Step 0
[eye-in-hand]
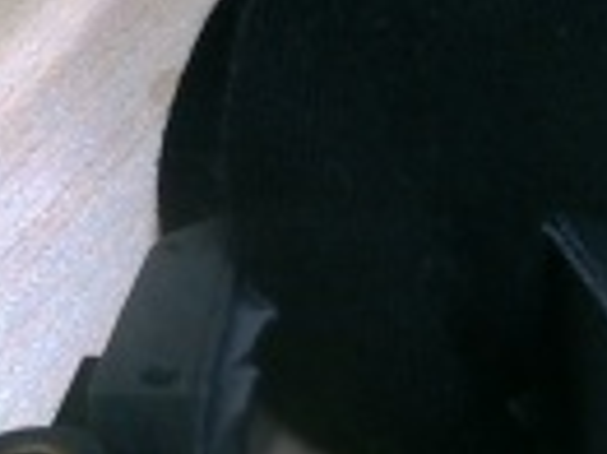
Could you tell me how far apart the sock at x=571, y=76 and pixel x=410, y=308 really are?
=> 3.4 cm
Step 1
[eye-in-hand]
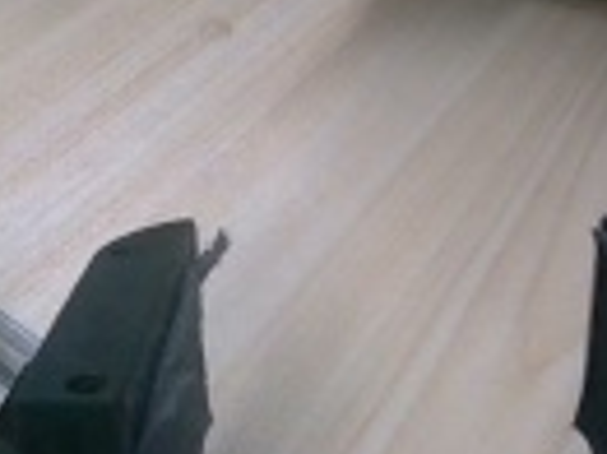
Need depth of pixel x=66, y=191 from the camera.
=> 15.8 cm
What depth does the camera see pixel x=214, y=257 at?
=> 15.1 cm
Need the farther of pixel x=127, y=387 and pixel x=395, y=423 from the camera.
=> Pixel x=395, y=423
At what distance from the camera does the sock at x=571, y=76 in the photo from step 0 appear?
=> 10.7 cm
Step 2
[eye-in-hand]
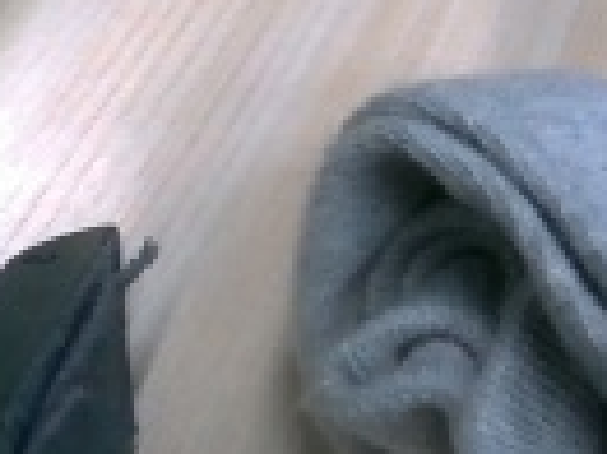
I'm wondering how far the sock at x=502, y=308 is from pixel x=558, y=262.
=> 0.8 cm
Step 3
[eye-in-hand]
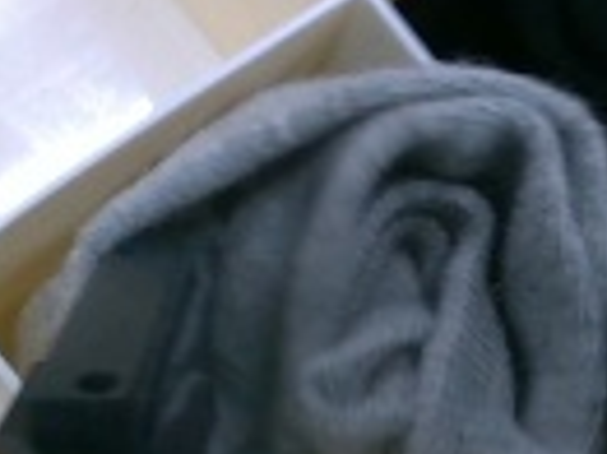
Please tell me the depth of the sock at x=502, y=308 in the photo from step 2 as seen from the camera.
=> 8.4 cm
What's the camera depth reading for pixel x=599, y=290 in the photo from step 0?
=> 8.4 cm
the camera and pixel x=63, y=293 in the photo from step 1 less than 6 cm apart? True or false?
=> False
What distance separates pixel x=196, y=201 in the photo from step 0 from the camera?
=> 10.4 cm
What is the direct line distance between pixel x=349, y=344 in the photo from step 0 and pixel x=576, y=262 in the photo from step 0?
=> 2.1 cm
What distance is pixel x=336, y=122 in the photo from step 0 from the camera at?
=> 9.1 cm
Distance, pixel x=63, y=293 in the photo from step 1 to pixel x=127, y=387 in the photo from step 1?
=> 7.8 cm
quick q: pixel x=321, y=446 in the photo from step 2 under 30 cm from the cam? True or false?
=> True
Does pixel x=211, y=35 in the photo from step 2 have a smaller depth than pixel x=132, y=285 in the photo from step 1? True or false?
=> False
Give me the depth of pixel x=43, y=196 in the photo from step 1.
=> 15.6 cm
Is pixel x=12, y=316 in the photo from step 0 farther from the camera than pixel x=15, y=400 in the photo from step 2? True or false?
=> True
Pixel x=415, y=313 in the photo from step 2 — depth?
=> 8.6 cm
